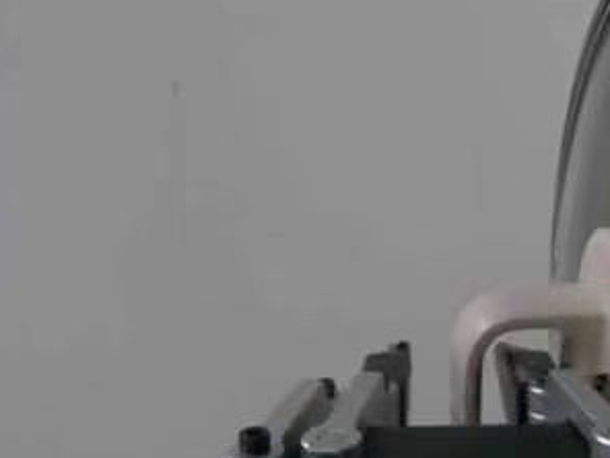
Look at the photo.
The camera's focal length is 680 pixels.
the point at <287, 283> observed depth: 50.2cm
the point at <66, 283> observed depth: 52.0cm
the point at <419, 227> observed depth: 48.7cm
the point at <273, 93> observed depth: 49.3cm
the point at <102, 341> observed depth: 52.0cm
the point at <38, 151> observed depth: 51.6cm
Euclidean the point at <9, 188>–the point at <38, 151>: 3.3cm
